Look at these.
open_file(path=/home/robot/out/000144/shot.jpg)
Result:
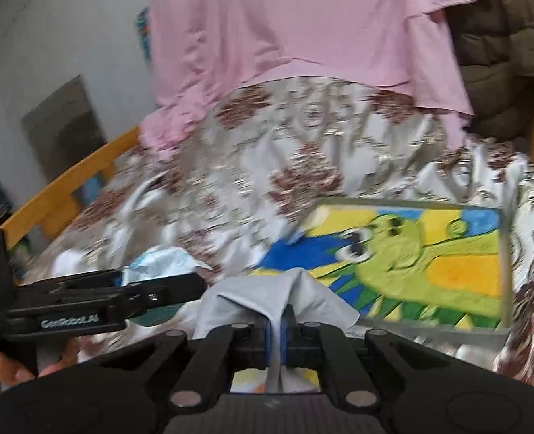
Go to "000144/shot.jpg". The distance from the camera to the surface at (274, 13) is 82.7 centimetres.
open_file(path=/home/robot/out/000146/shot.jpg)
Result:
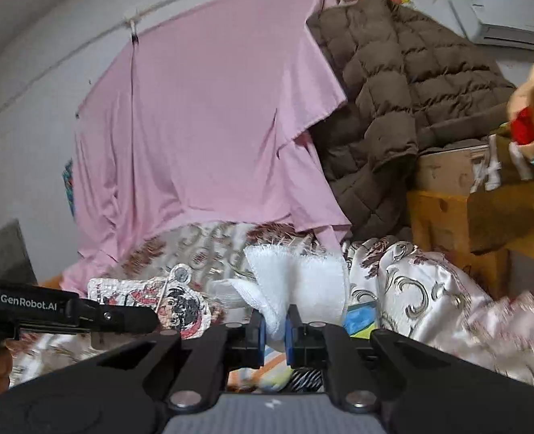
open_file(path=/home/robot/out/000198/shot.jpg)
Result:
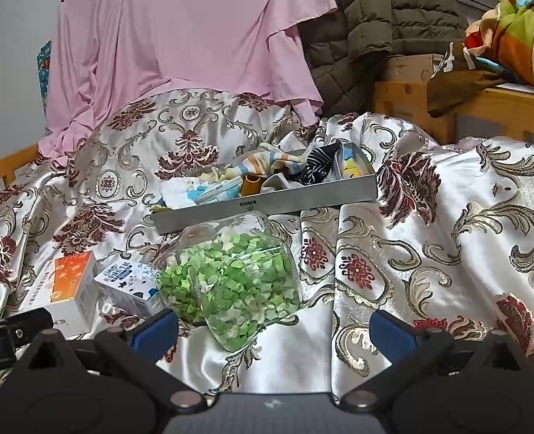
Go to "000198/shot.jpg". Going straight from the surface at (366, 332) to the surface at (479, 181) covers 20.3 centimetres.
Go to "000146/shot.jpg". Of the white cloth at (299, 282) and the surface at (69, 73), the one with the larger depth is the surface at (69, 73).
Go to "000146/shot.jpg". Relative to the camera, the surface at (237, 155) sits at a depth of 106.9 centimetres.
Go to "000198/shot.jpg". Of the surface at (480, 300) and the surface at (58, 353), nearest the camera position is the surface at (58, 353).
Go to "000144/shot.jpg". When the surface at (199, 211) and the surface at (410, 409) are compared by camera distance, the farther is the surface at (199, 211).
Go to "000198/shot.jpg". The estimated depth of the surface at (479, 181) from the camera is 25.8 centimetres.
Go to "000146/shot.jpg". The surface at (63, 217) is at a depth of 125.1 centimetres.
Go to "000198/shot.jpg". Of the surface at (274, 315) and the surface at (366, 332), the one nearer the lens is the surface at (366, 332).
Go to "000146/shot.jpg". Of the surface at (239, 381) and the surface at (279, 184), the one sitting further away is the surface at (279, 184).
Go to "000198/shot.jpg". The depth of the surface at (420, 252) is 29.2 centimetres.
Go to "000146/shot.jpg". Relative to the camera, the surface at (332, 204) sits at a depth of 71.5 centimetres.
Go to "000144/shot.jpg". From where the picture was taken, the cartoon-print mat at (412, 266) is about 38.9 centimetres away.
